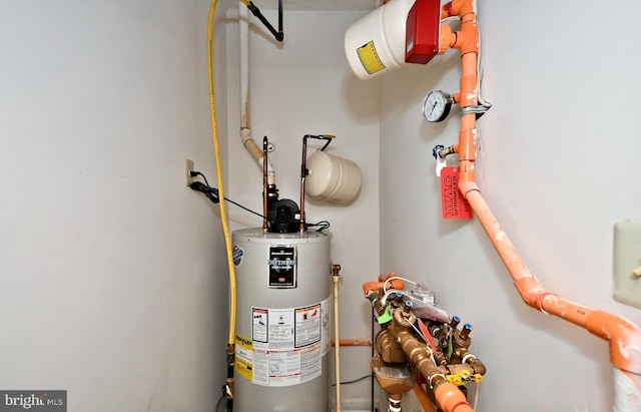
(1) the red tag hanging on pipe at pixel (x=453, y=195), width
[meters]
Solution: Around 0.07 m across.
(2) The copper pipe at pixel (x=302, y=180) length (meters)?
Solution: Probably 0.49 m.
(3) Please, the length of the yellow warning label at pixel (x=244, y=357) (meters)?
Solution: close to 0.18 m
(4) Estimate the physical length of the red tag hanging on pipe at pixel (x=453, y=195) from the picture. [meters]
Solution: I'd guess 0.16 m.
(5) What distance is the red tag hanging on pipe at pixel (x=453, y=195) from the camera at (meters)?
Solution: Depth: 0.96 m.
